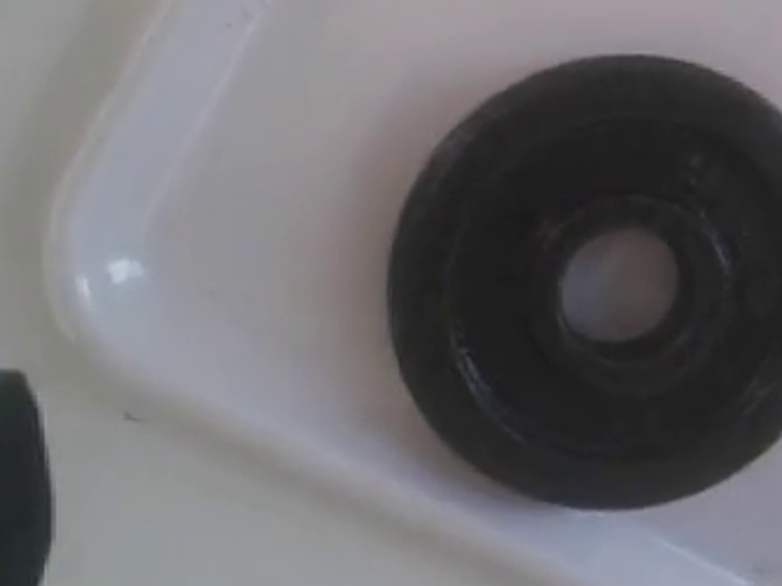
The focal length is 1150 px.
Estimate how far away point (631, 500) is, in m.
0.240
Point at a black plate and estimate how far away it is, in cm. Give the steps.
Location: (489, 304)
Endpoints: (516, 85), (716, 484)
Apparent size = √((716 − 516)² + (484 − 85)²) = 446 px
True size ≈ 9.3 cm
Distance = focal length × true size / apparent size = 1150 × 9.3 / 446 = 24.0 cm
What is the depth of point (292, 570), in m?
0.241
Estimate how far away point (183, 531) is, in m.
0.237
